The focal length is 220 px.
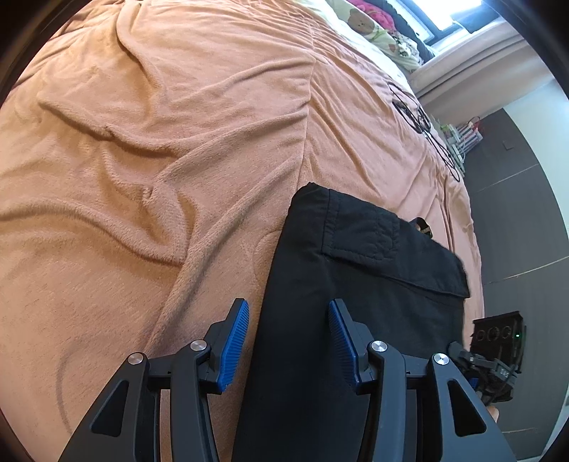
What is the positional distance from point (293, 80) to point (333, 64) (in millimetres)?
172

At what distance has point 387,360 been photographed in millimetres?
63

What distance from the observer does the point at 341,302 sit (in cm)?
10.7

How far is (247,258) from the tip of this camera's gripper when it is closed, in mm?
36

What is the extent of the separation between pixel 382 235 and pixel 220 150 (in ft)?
0.427

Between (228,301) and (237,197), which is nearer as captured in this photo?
(228,301)

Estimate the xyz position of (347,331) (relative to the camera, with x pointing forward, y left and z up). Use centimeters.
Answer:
(8.4, -2.5, -3.6)

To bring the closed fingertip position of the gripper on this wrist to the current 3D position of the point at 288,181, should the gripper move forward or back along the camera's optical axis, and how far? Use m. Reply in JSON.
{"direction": "forward", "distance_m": 0.039}

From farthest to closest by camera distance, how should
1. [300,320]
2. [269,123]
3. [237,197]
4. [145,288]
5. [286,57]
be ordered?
[286,57], [269,123], [237,197], [300,320], [145,288]

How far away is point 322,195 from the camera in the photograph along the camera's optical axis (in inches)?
5.75

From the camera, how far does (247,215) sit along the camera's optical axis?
0.464 feet

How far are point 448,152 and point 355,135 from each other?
602 millimetres

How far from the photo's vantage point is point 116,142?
9.8cm

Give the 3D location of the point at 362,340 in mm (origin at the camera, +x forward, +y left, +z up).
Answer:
(77, -30, -37)

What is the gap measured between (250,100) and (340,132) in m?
0.117

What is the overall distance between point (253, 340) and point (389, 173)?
280mm

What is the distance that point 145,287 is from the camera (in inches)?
3.74

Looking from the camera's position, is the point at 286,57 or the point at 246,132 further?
the point at 286,57

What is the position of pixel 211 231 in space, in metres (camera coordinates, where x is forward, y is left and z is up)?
(0.122, 0.044, 0.009)

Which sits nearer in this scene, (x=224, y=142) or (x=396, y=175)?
(x=224, y=142)

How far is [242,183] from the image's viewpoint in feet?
0.473

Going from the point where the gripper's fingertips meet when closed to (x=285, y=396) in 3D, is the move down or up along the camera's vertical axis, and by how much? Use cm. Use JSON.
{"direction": "down", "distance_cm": 4.8}

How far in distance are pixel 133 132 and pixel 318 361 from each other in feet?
0.610

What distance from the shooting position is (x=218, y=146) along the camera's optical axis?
0.139 metres

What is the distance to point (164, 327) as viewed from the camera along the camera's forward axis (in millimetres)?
94

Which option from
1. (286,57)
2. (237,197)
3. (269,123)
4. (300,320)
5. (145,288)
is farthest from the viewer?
(286,57)

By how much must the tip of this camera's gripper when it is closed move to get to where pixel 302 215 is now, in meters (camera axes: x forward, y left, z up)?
(0.013, -0.011, 0.055)
